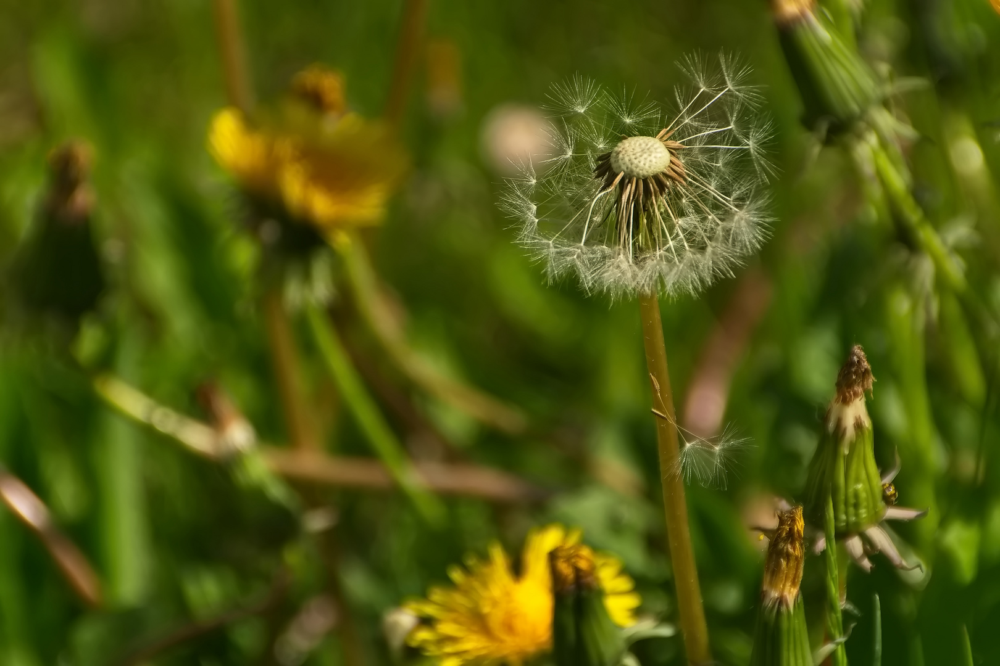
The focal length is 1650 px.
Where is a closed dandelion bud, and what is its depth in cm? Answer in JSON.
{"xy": [853, 472], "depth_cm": 25.6}
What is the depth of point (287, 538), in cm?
36.1
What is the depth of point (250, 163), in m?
0.358
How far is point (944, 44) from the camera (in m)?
0.370
